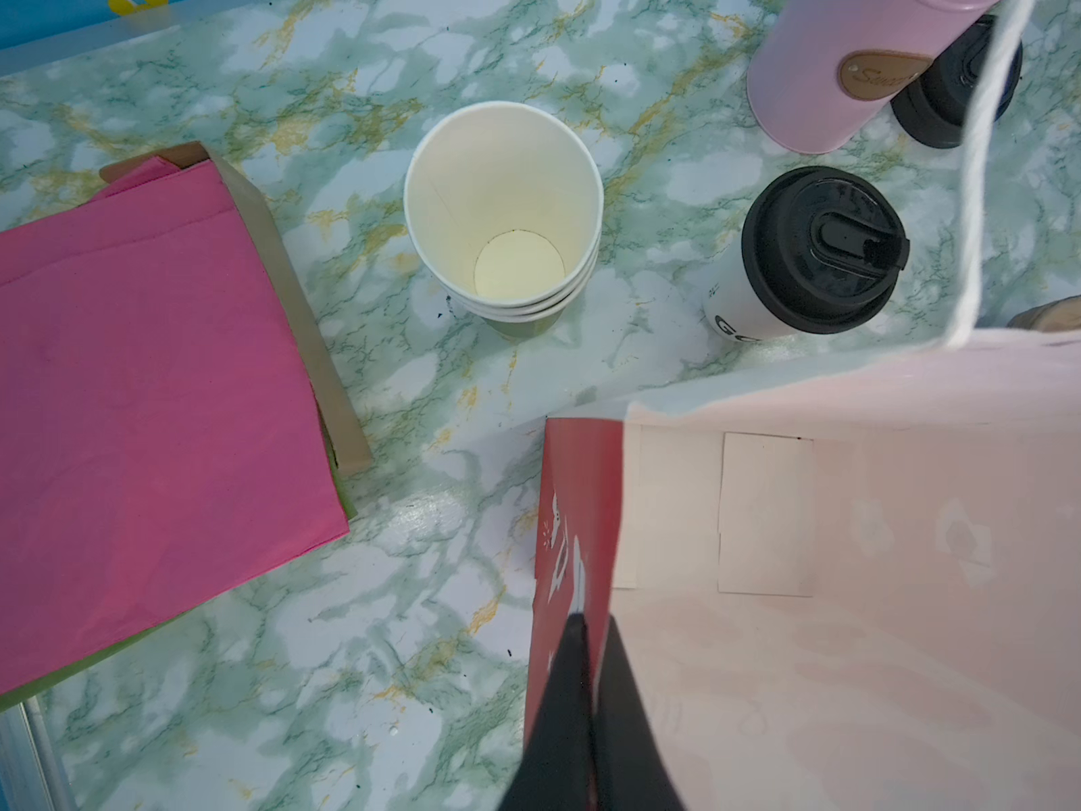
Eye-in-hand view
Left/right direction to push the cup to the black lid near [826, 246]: right.
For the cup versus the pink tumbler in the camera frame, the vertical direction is down.
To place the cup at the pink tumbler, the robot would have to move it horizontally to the right in the image.
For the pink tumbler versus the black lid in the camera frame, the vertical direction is up.
